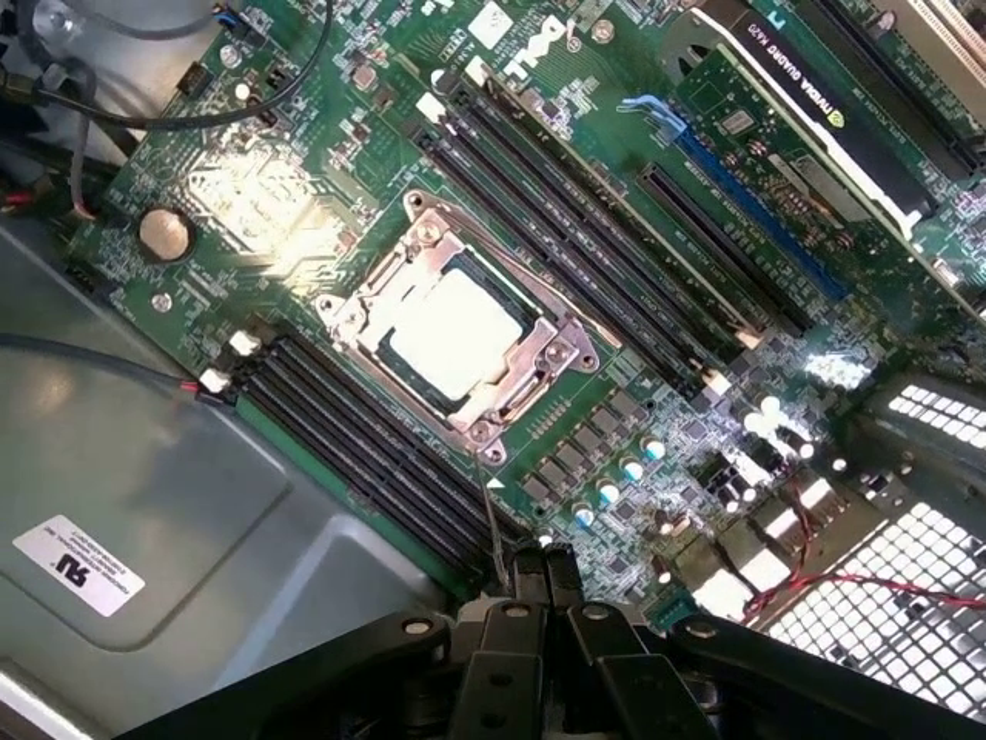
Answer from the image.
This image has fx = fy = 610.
In the camera's frame, what displacement brings the white sticker @ (56,543) to where the motherboard @ (576,265) is? Give left/right, up/down and forward/back.
1. right by 14.8 centimetres, down by 8.8 centimetres, forward by 8.4 centimetres
2. left by 14.8 centimetres, up by 8.8 centimetres, forward by 8.4 centimetres
3. left by 14.8 centimetres, down by 8.8 centimetres, forward by 8.4 centimetres
4. right by 14.8 centimetres, up by 8.8 centimetres, forward by 8.4 centimetres
Answer:
4.
The white sticker narrower than 3 centimetres?
1. No
2. Yes
Answer:
2.
